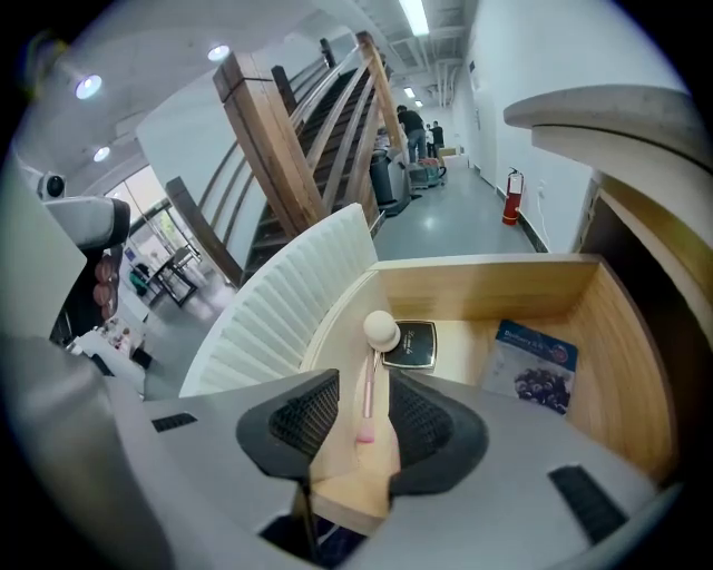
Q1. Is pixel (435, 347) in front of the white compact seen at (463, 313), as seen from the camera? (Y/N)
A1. No white compact visible.

Q2. Depth of the black compact from the viewer in inches? Digits only.
A2. 8.0

Q3. How far from the camera would you say the wooden drawer seen at (490, 284) is in inches? Digits only.
A3. 6.2

